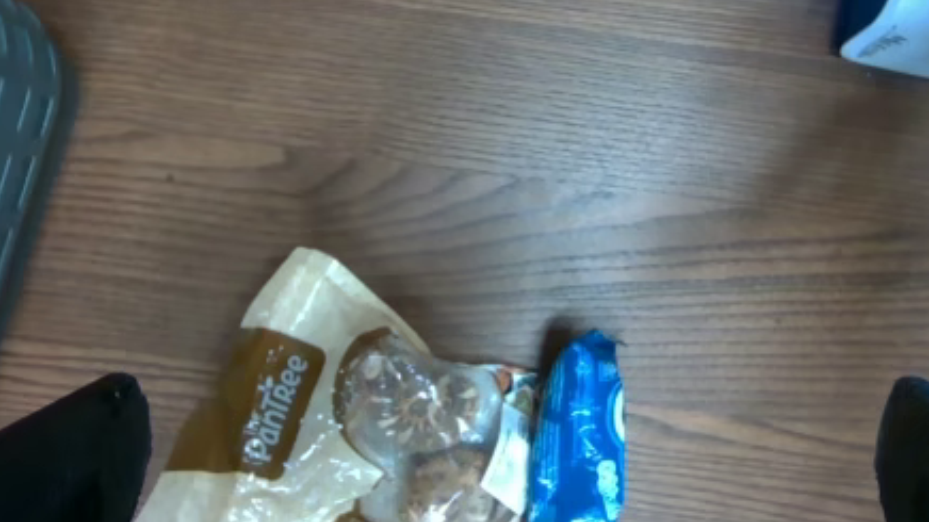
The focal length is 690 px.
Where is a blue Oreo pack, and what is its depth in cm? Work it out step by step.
Position in the image: (578, 442)
Edge pixels: (536, 441), (623, 444)
Apparent size = √((623 − 536)² + (444 − 441)²) = 87 px
Real size ≈ 4.4 cm
Distance = focal length × real size / apparent size = 690 × 4.4 / 87 = 34.9 cm
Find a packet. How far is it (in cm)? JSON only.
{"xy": [352, 452], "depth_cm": 34.8}
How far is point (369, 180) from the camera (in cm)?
39.5
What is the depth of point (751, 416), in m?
0.398
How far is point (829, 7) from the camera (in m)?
0.415
